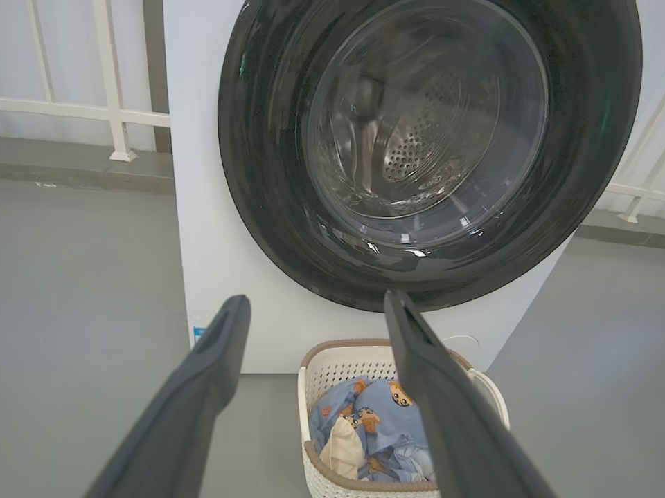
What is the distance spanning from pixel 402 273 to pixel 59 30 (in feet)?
4.041

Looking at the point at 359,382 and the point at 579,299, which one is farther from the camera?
the point at 579,299

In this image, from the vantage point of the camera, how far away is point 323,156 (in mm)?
433

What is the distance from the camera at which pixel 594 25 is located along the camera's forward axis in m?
0.328

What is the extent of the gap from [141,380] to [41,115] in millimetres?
1130

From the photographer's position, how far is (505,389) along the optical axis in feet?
2.299

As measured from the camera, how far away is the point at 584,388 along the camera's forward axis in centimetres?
74.3

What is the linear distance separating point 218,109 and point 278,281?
247 mm

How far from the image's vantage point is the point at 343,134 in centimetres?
43.4

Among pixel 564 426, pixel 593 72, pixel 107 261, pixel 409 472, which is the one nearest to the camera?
pixel 593 72

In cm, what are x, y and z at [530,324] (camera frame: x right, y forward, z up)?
(52.1, 90.6, -20.1)

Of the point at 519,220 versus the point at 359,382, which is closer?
the point at 519,220

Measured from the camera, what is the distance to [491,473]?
59 millimetres

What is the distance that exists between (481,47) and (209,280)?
0.444 meters

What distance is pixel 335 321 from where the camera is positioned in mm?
555

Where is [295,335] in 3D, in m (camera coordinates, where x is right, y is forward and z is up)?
(-0.059, 0.560, -0.141)

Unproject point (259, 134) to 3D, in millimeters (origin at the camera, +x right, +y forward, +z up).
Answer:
(-76, 357, 120)

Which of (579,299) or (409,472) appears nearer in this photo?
(409,472)

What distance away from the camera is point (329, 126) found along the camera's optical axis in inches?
16.35

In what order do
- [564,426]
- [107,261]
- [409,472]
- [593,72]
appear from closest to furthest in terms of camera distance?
[593,72] → [409,472] → [564,426] → [107,261]

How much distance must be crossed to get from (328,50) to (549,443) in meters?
0.730

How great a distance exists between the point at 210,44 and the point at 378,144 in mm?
232

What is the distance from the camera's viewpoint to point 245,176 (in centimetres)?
37.3
